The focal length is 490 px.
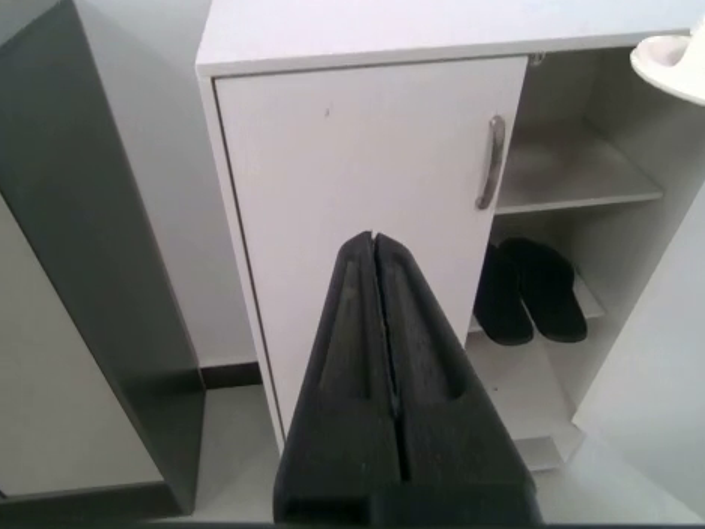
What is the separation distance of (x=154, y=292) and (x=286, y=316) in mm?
341

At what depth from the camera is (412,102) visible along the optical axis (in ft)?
1.408

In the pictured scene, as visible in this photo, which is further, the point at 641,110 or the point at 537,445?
the point at 537,445

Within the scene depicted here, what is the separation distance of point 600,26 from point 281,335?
0.459 metres

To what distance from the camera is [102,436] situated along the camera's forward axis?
27.10 inches

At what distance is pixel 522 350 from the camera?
970 millimetres

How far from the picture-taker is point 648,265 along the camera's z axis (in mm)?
650

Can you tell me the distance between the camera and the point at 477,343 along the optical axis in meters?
0.977

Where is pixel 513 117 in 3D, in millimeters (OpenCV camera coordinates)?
(147, -134, 451)

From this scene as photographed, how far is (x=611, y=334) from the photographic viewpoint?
73.8cm

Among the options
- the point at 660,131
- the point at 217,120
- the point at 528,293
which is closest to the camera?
the point at 217,120

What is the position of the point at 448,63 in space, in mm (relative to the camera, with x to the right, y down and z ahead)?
(81, -168, 411)

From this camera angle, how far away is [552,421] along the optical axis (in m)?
0.870

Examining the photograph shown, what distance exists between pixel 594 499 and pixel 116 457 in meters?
0.857

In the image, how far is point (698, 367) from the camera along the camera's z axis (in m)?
0.639

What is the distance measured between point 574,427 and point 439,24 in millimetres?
724

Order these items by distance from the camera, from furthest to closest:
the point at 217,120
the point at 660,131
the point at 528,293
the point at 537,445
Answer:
the point at 537,445 > the point at 528,293 > the point at 660,131 > the point at 217,120

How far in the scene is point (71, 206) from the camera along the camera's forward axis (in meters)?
0.543

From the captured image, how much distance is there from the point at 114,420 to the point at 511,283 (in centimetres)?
62.8

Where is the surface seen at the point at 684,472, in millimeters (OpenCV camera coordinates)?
(490, 307, 724)

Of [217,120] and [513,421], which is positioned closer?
[217,120]

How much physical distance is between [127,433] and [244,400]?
15.36 inches
